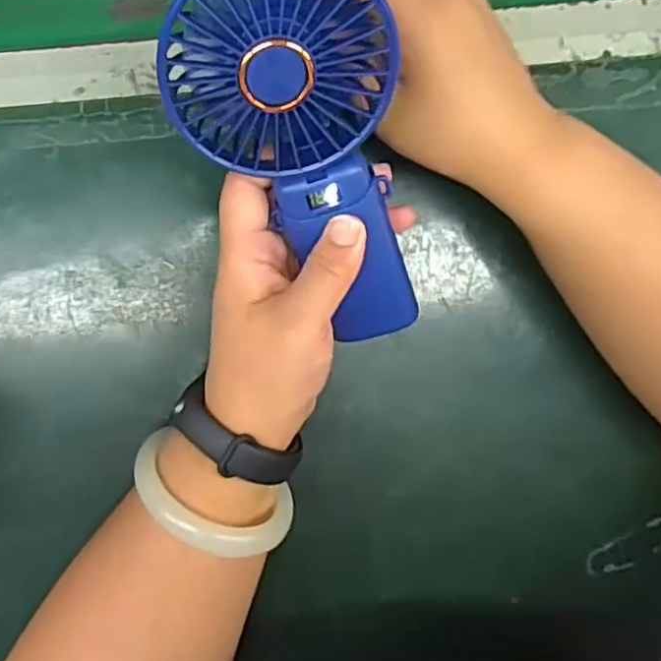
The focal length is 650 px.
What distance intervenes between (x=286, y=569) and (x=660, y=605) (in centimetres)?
19.7

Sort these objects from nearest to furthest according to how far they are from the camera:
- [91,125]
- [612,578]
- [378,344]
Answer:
[91,125] → [378,344] → [612,578]

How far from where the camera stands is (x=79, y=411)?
0.334 meters

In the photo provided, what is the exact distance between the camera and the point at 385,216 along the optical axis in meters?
0.291

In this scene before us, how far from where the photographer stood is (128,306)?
13.17 inches

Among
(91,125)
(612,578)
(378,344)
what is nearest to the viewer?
(91,125)

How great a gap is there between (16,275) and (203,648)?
0.199 m

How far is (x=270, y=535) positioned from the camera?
31.4 cm

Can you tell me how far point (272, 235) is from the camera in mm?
290

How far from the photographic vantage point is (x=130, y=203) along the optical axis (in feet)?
1.073

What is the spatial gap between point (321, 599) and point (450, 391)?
0.125 m

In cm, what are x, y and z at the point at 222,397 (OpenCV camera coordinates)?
(-5.0, 2.8, 29.0)

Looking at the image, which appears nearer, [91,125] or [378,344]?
[91,125]

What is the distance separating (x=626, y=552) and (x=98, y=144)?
1.146 feet

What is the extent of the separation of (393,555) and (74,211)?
245mm

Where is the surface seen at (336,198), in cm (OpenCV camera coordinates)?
(0.1, -5.8, 27.8)

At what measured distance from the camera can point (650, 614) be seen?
408mm

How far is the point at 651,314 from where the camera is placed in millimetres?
318

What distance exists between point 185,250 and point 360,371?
0.113 meters

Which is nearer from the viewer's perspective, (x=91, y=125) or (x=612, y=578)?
(x=91, y=125)

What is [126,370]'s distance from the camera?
33.7cm

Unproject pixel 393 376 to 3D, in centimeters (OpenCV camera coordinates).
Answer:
(2.9, 2.1, 36.7)
